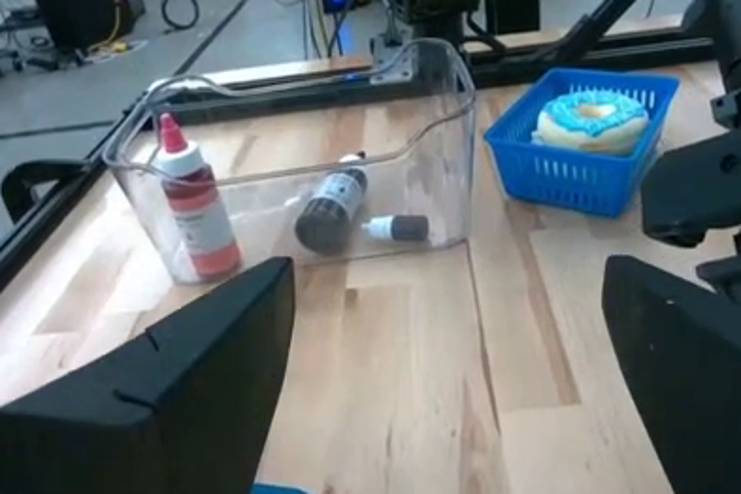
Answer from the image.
remaining fingertip advance to the blue basket at pixel (553, 176)?
A) 86.5 cm
B) 32.5 cm
C) 53.0 cm
Answer:
B) 32.5 cm
How far ahead along the tool axis is the frosted doughnut at pixel (591, 121) from the TCP?
A) 33.6 cm
B) 54.7 cm
Answer:
A) 33.6 cm
Where's the small red-capped bottle at pixel (193, 195) relative to the claw, left or right?
A) left
B) right
Answer:
A) left
What distance is the small red-capped bottle at pixel (193, 195) from the camera at?
A) 78.0 cm
B) 40.6 cm
Answer:
B) 40.6 cm
